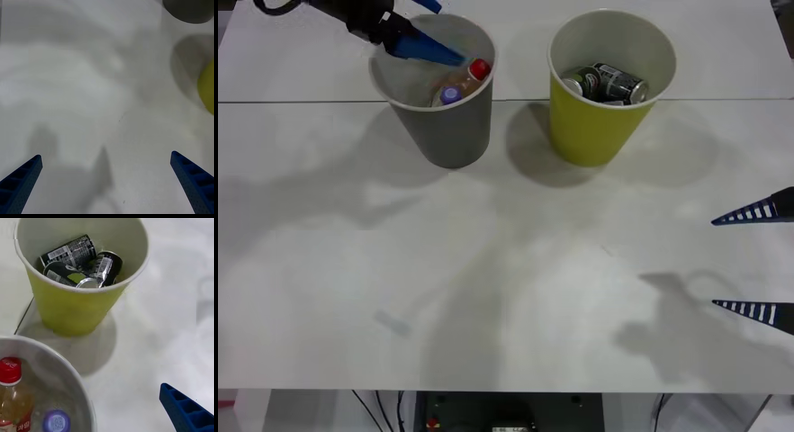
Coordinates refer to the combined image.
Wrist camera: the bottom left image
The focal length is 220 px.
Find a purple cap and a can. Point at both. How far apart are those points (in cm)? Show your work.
Purple cap: pixel (55, 423), depth ≈ 23.9 cm
Can: pixel (86, 282), depth ≈ 33.0 cm
Gap in the image plane ≈ 17.8 cm
Depth gap = 33.0 - 23.9 = 9.1 cm
Straight-line distance = √(gap in the image plane² + depth gap²) = √(17.8² + 9.1²) = 20.0 cm
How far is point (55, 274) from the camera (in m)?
0.357
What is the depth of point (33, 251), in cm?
40.3
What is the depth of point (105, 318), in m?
0.531
